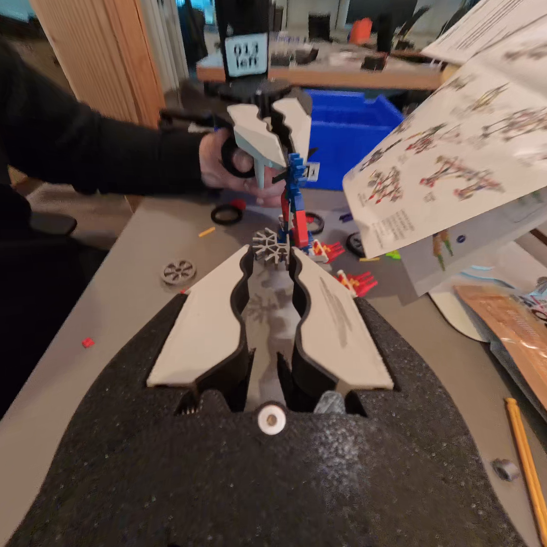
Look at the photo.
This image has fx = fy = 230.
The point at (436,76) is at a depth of 0.663 metres.
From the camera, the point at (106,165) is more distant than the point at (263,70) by 0.074 metres.
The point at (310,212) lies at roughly 0.342 metres from the camera.
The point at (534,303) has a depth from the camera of 0.243 metres.
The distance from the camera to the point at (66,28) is 0.515 metres.
